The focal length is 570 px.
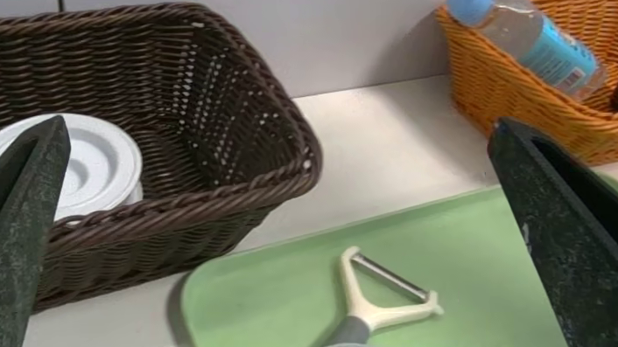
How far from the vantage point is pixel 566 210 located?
9.8 centimetres

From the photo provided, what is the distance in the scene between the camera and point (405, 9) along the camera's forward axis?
1.703 ft

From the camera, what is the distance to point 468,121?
0.54m

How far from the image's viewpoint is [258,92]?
1.150ft

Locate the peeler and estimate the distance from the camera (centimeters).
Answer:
[373,299], 37.0 centimeters

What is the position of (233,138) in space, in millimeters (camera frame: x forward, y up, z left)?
(377, 24, 52)

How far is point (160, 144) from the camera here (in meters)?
0.42

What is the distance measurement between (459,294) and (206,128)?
205 mm

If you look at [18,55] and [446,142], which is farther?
[446,142]

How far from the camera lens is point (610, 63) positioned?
66.1 cm

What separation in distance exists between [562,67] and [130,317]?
416 millimetres

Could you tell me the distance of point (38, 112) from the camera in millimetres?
377

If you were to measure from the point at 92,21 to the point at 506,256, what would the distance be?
32.8cm

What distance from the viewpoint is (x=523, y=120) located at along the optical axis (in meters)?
0.48

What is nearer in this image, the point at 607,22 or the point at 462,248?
the point at 462,248

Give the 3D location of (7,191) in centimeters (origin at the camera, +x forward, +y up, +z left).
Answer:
(8.8, -0.3, 5.0)

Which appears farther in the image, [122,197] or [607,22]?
[607,22]

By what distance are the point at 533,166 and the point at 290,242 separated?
0.28m
